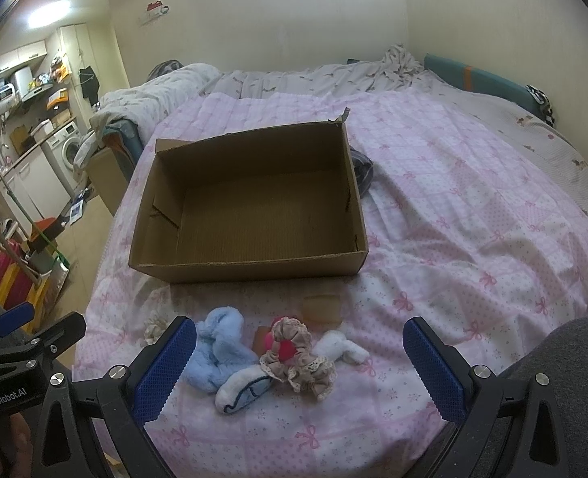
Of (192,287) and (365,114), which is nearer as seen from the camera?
(192,287)

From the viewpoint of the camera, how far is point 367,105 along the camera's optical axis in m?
0.76

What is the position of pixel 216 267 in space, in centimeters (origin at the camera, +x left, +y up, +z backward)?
(8.1, -2.9, -25.1)

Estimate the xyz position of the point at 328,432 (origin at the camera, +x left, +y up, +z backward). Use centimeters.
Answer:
(-3.0, -17.5, -17.5)

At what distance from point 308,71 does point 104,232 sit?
5.539 ft

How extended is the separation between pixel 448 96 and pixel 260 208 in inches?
42.92

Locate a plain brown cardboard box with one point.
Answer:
(246, 259)

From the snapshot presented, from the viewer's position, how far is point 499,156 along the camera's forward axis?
1.514 ft

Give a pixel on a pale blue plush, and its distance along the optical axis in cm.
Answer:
(222, 348), 20.9 cm

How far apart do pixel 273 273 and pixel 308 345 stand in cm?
9.5

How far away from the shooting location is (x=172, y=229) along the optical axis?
36.5 centimetres

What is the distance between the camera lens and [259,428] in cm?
18.1

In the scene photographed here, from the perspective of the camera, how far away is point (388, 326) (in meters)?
0.24

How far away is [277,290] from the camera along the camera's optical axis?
0.30m

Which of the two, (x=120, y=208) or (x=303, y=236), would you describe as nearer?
(x=303, y=236)

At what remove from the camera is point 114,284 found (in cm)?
33.6

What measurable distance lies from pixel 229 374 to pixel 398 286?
0.21m

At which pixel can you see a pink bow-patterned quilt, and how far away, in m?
(445,219), 0.334 m

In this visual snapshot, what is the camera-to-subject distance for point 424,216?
34.1 cm

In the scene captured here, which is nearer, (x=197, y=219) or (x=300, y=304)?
(x=300, y=304)
